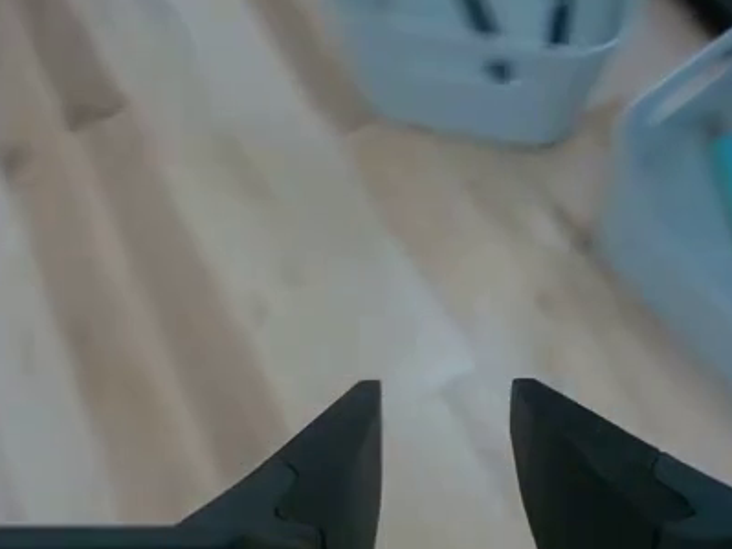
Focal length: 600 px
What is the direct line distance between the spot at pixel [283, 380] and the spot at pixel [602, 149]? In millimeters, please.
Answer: 210 mm
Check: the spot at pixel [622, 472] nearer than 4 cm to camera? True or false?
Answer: False
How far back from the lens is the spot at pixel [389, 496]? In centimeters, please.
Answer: 26.3 cm
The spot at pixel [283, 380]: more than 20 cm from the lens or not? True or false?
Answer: True
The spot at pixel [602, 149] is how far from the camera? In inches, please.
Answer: 12.7 in
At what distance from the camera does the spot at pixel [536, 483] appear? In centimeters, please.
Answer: 8.9 cm
